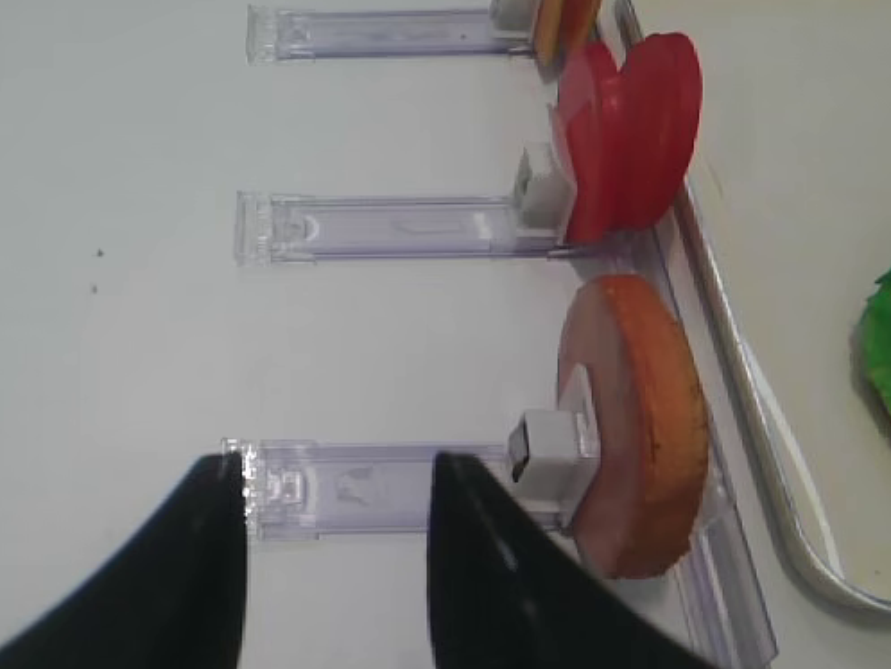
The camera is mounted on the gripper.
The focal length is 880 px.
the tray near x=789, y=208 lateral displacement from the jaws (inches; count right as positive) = 8
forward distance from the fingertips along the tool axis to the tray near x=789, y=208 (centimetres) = 28
